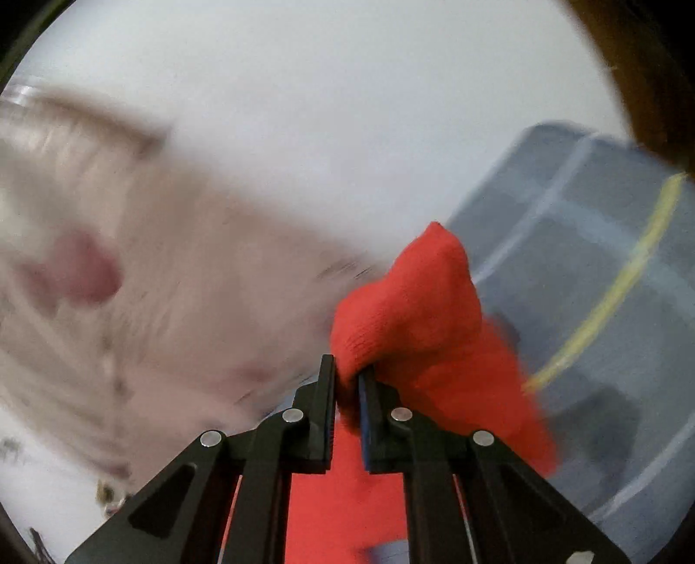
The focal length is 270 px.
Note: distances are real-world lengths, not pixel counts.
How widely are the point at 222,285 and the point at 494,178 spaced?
0.328 m

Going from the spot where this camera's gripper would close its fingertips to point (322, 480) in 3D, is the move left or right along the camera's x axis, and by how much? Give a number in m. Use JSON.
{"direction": "left", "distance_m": 0.022}

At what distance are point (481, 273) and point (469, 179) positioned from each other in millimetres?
114

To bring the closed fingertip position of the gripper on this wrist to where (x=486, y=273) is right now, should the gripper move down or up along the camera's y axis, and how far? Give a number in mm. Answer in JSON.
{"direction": "up", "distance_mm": 55}

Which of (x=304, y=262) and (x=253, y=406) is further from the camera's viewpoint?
(x=253, y=406)

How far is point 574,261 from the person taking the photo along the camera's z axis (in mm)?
146

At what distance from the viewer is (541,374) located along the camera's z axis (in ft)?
0.465

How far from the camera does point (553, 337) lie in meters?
0.144

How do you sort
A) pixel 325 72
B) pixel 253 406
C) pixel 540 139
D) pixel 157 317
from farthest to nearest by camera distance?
pixel 253 406
pixel 157 317
pixel 540 139
pixel 325 72

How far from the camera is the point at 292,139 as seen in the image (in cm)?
21.2

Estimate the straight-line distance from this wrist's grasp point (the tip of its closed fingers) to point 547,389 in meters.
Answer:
0.135

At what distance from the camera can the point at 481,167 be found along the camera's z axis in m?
0.245

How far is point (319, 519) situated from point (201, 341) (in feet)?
0.862

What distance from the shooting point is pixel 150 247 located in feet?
0.794

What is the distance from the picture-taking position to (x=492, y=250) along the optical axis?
0.706ft

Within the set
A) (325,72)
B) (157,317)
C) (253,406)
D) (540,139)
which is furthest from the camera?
(253,406)

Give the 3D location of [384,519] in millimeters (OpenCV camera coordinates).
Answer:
(24, 148, 129)

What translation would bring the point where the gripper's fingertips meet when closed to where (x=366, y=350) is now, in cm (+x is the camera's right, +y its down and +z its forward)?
(0.7, -1.5, -2.6)

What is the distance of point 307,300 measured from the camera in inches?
12.74

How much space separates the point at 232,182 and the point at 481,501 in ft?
0.910

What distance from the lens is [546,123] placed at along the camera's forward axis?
0.642ft

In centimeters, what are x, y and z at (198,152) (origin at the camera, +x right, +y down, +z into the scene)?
(-14.1, -13.5, 19.9)

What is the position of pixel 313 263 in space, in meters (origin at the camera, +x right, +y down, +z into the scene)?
(-0.037, -0.034, 0.293)

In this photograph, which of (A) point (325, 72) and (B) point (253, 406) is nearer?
(A) point (325, 72)

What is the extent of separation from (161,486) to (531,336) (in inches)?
8.53

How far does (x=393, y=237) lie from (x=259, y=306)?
0.177 m
